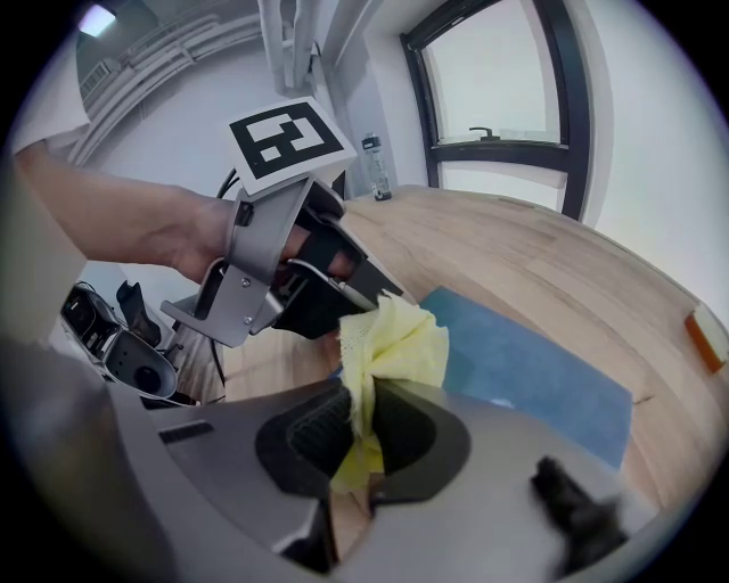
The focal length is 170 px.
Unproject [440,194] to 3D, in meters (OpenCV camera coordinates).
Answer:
(0.267, -0.360, 0.562)

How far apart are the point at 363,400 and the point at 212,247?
0.127 meters

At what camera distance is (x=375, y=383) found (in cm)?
9.4

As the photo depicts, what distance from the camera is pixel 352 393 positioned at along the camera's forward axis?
84 millimetres

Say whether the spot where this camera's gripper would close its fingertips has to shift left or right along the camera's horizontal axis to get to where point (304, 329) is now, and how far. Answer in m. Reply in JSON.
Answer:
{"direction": "left", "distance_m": 0.051}

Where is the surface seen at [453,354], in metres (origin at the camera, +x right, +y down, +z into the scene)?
(0.064, 0.048, 0.116)

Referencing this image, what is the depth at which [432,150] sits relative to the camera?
3.081ft

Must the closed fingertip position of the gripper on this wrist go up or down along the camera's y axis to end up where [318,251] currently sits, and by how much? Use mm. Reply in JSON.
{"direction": "up", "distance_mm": 78}

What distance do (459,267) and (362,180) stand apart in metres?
1.628

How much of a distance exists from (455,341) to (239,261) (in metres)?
0.155

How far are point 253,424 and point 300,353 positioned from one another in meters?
0.123

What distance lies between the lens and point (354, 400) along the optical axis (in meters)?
0.084

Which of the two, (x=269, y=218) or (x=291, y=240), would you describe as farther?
(x=291, y=240)

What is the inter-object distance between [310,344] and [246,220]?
132 millimetres

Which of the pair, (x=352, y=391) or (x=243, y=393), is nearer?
(x=352, y=391)

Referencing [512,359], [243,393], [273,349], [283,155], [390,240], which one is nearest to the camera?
[283,155]

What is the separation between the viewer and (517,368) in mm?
92

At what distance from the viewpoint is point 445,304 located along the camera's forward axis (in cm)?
15.6

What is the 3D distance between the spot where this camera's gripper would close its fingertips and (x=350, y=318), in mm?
36

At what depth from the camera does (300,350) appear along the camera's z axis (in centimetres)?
16.7

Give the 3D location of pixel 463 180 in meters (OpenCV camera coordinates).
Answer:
(0.593, -0.692, 0.887)

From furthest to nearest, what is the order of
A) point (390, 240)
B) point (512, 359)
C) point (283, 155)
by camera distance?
point (390, 240) > point (512, 359) > point (283, 155)

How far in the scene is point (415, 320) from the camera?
113 mm

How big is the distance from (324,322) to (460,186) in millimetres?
1233

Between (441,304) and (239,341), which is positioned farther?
(441,304)

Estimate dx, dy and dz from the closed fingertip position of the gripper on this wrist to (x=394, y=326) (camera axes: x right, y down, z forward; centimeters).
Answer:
(2.4, -3.0, 0.4)

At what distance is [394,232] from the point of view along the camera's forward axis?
34.5 cm
